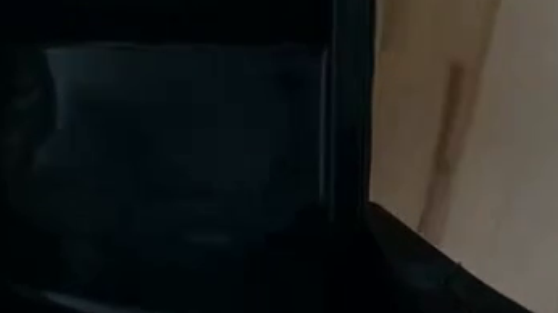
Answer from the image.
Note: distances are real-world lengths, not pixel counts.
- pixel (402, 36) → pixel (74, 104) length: 11.7 centimetres
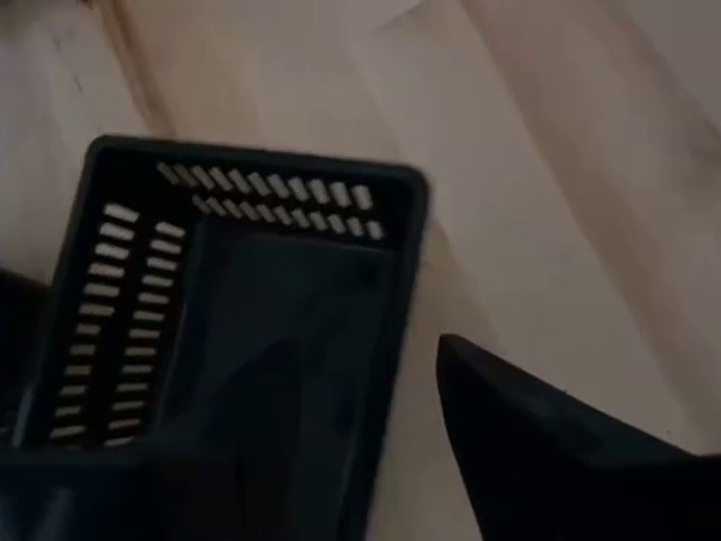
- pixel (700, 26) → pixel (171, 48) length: 22.8 centimetres
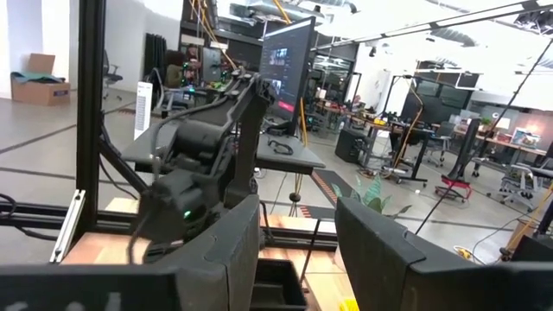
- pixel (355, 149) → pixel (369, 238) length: 460.2 centimetres
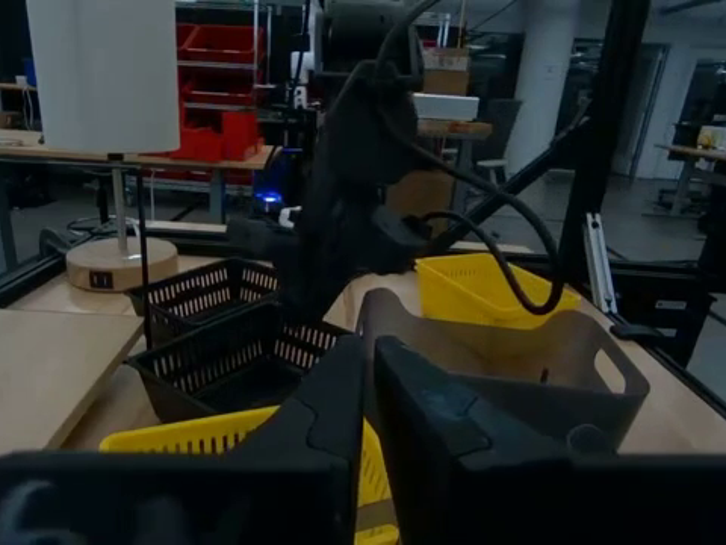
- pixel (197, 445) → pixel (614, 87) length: 69.1 centimetres
